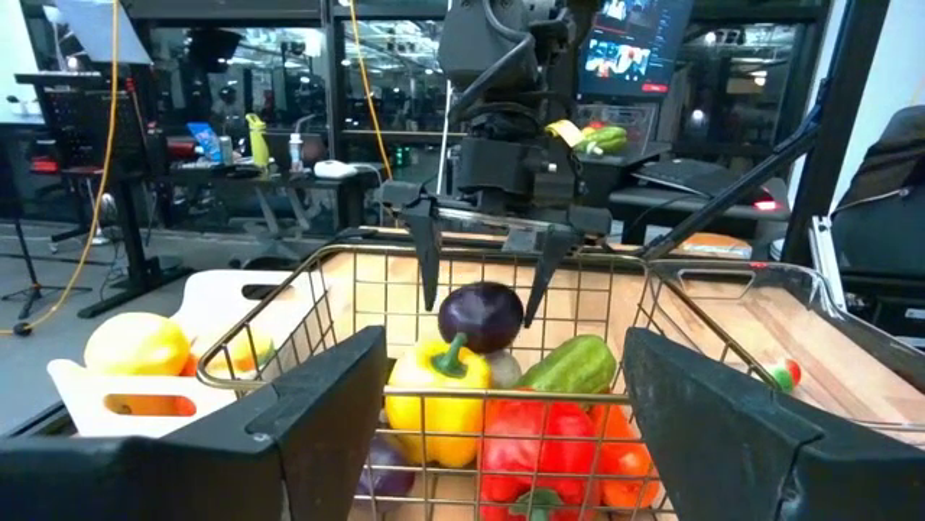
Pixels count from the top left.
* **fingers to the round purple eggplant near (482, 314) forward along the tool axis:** 22 centimeters
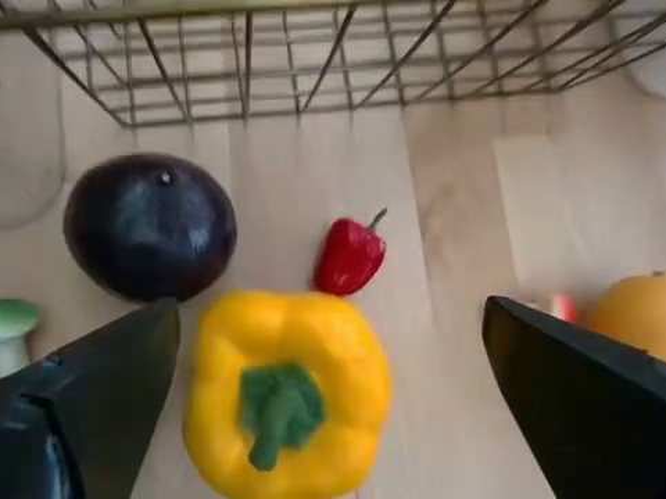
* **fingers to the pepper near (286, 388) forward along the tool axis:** 2 centimeters
